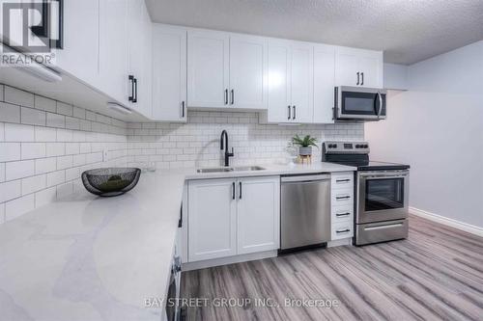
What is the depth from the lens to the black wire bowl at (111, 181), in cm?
126.7
